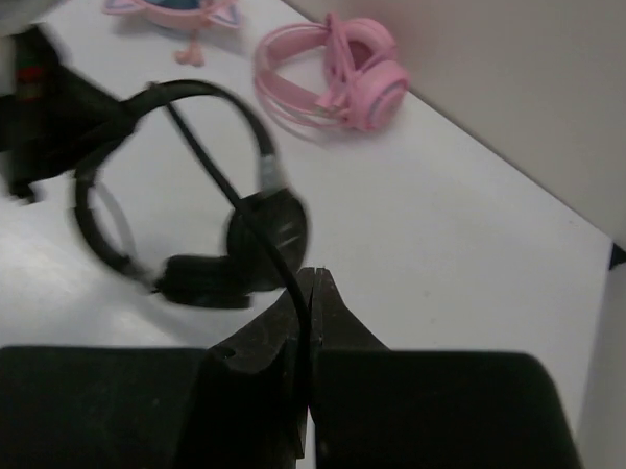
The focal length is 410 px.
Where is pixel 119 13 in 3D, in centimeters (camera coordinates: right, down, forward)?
(-24.6, -28.2, 52.0)

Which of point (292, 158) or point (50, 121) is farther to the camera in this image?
point (292, 158)

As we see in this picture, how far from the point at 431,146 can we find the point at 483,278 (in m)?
0.22

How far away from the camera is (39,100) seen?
0.21 metres

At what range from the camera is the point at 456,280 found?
58.7cm

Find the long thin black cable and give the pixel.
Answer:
[201, 149]

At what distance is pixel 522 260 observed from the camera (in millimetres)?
635

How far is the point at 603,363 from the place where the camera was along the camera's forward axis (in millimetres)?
627

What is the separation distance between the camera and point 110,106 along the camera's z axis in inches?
10.84

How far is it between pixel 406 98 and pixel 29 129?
0.57 metres

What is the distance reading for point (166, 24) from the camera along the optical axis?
54.8 cm

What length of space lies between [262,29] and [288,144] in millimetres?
199

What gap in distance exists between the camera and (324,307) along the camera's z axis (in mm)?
102

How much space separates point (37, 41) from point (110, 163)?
0.32 meters

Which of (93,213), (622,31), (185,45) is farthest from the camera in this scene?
(185,45)

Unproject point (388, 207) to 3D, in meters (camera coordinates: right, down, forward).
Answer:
(0.110, -0.039, 0.592)

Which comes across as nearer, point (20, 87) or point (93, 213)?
point (20, 87)

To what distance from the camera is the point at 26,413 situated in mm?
32
